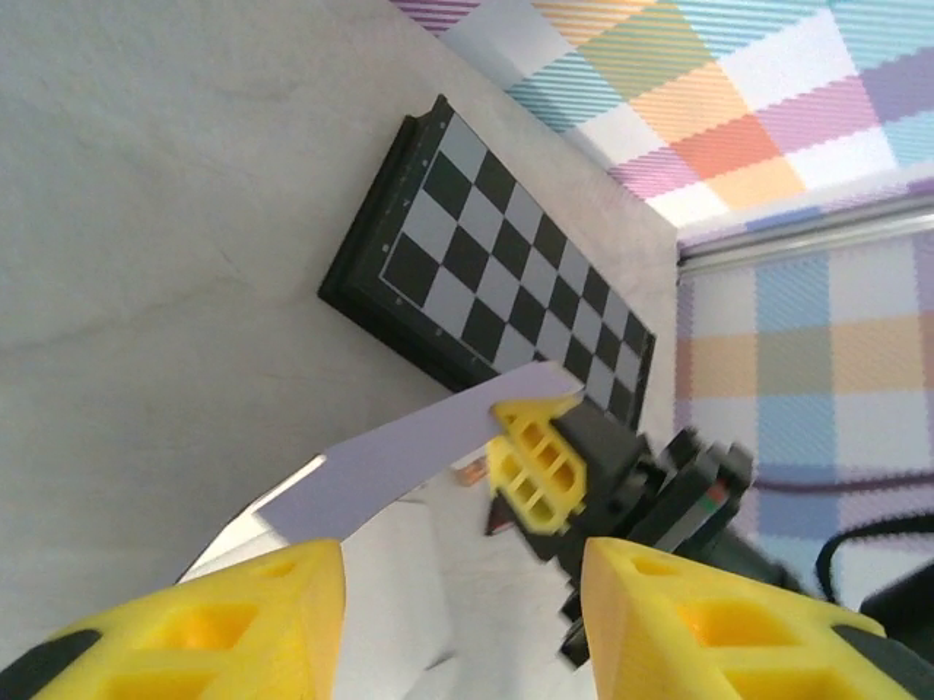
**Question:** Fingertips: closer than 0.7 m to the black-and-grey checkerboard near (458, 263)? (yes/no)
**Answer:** yes

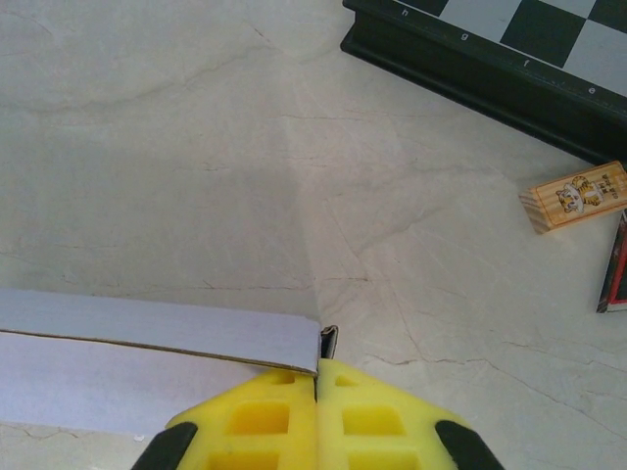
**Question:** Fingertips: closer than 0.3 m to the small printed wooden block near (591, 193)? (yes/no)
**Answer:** yes

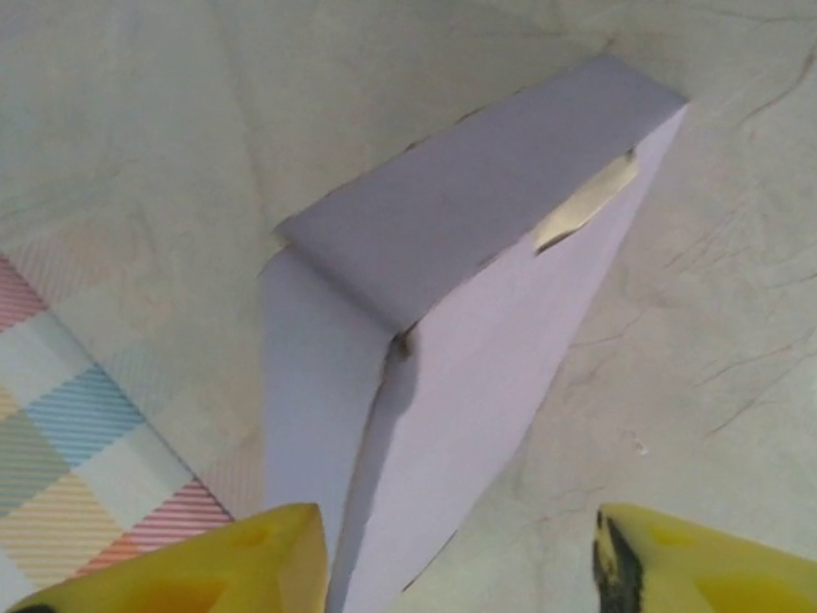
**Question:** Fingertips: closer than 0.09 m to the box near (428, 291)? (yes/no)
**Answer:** yes

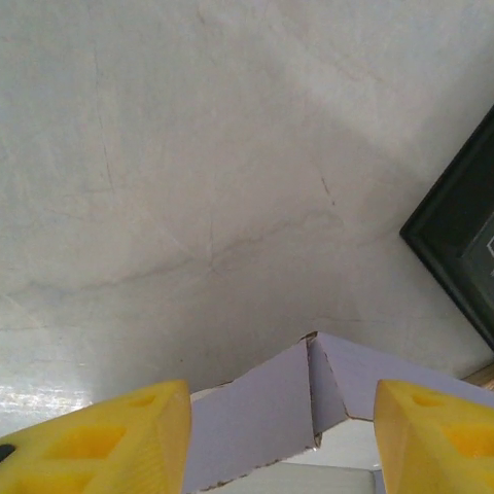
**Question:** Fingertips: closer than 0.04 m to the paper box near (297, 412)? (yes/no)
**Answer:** yes

